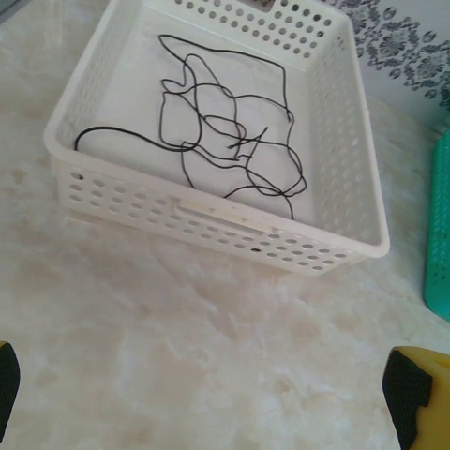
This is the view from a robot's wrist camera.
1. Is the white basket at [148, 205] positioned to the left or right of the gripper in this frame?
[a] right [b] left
[b]
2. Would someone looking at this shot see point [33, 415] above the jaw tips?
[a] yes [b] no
[b]
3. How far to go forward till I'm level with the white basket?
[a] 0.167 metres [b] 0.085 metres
[a]
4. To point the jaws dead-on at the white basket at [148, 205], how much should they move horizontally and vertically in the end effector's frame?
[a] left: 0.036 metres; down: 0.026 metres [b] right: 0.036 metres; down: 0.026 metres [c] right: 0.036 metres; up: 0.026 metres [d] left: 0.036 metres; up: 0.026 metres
[a]
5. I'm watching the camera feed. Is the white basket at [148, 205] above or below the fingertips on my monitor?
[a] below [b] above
[b]
